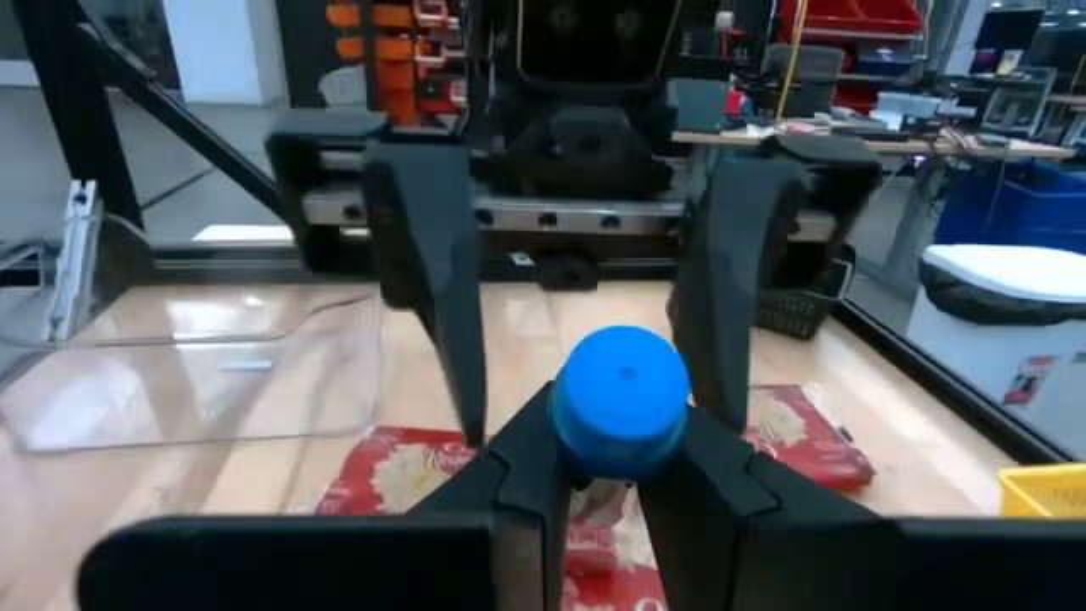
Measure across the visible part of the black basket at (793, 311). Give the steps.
Actual size ≈ 10.0 cm
Edges: (764, 328), (850, 278)
Size in the image = √((850 - 764)² + (328 - 278)²) = 99 px
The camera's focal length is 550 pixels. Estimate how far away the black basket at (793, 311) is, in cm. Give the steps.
Distance = focal length · actual size / size in the image = 550 · 10.0 / 99 = 55.6 cm
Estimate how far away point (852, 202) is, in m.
0.17
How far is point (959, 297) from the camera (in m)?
1.39
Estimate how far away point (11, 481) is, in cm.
32.3
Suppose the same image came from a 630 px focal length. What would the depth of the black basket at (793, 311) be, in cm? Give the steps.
Distance = focal length · actual size / size in the image = 630 · 10.0 / 99 = 63.6 cm
